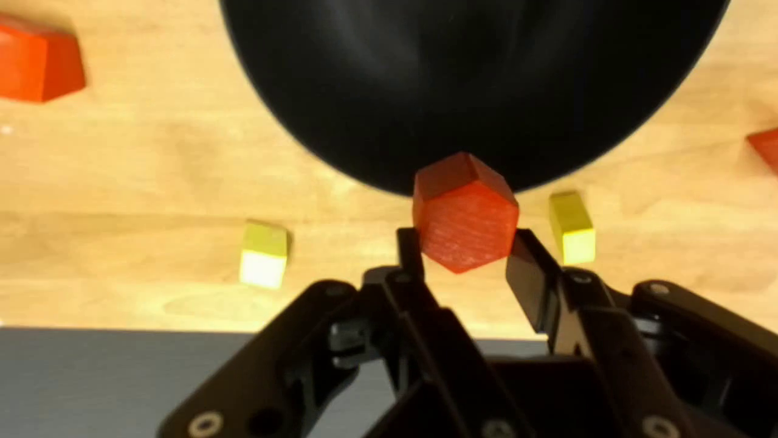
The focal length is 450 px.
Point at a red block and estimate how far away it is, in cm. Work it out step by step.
Pixel: (467, 222)
Opposite edges: (444, 158), (483, 265)
Size in pixels = √((483 - 444)² + (265 - 158)²) = 114 px
Physical size ≈ 4.3 cm
Depth = focal length · physical size / size in pixels = 450 · 4.3 / 114 = 17.0 cm
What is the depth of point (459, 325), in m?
0.097
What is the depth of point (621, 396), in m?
0.074
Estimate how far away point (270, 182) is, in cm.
29.0
